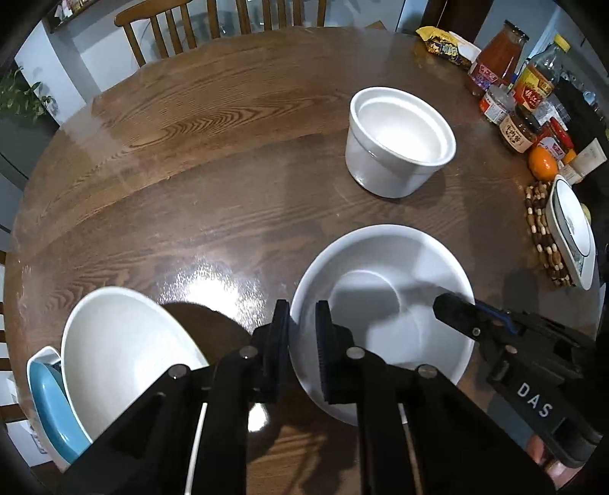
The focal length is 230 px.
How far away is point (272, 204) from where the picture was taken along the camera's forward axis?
17.6cm

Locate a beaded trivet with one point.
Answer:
(540,229)

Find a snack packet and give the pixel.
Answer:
[441, 45]

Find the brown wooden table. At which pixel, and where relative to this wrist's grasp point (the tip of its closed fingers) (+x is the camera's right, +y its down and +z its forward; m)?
[197,160], offset (-0.099, -0.116, 0.057)

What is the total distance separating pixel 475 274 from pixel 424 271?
0.088 meters

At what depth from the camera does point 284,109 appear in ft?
0.688

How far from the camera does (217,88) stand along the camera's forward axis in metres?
0.221

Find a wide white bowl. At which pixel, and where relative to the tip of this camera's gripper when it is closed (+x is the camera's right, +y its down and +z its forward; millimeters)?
(384, 315), offset (52, 9, 13)

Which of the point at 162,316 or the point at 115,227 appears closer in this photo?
the point at 162,316

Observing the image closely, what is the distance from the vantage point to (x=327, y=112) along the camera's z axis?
0.211m

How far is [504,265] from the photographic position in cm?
17.1

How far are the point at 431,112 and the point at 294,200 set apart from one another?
0.134 metres

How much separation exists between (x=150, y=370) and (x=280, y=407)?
10.3cm

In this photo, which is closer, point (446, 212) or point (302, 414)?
point (302, 414)

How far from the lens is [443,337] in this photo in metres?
0.122

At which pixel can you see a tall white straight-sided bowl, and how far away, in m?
(400,141), 0.153 m

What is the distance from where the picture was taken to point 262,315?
15.2 cm

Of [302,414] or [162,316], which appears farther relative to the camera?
[302,414]

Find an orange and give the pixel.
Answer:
(542, 163)

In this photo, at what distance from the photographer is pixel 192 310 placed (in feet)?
0.490

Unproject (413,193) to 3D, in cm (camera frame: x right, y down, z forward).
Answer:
(9.5, -4.9, 18.7)

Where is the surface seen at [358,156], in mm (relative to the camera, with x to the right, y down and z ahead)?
(38, -66, 155)

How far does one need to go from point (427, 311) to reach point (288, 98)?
0.242 m
